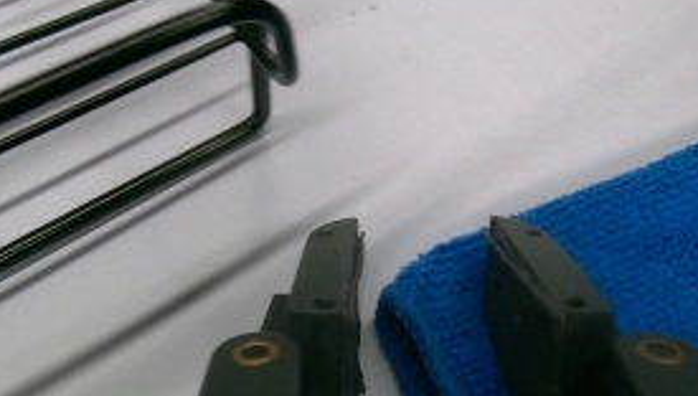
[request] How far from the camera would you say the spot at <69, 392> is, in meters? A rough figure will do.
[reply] About 0.10 meters
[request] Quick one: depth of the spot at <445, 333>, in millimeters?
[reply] About 92 millimeters
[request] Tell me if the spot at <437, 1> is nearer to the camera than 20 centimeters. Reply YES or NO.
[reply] YES
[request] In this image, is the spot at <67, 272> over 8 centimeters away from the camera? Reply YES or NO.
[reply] YES
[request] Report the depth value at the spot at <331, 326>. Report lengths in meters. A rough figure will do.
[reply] About 0.07 meters
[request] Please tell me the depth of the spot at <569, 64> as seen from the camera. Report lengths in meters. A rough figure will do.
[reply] About 0.15 meters
